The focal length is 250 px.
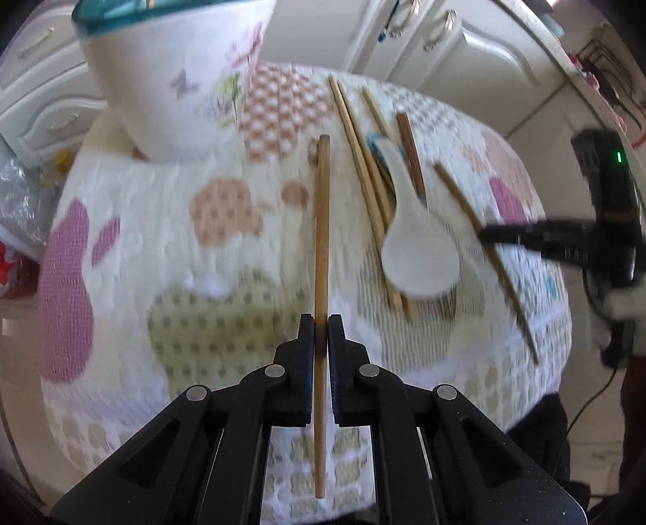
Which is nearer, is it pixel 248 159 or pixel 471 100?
pixel 248 159

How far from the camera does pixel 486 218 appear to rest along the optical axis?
21.7 cm

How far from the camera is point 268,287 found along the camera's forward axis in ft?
0.451

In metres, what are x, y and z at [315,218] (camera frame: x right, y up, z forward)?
(-0.005, 0.028, 0.160)

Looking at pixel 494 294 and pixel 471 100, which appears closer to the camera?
pixel 494 294

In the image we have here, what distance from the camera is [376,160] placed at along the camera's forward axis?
0.610ft

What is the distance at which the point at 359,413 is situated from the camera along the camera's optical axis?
0.064m

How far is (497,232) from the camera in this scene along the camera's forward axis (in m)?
0.179

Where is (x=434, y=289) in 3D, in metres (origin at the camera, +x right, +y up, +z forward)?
(0.070, -0.017, 0.148)

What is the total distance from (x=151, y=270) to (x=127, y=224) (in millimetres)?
39

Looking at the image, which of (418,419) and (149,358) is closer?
(418,419)

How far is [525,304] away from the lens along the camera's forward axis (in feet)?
0.650

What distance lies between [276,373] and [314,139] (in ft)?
0.559

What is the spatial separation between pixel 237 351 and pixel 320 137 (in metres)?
0.165

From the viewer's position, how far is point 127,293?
0.368 ft

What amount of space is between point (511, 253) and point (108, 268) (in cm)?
34.7

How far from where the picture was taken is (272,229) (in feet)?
0.490

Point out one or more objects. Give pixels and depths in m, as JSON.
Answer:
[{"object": "tall white floral cup", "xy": [179, 85], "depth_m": 0.084}, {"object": "darker chopstick", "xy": [457, 195], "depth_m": 0.210}, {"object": "pale wooden chopstick", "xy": [322, 224], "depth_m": 0.156}, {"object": "quilted tablecloth", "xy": [159, 249], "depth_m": 0.126}, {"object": "white ceramic spoon", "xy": [419, 249], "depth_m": 0.158}]
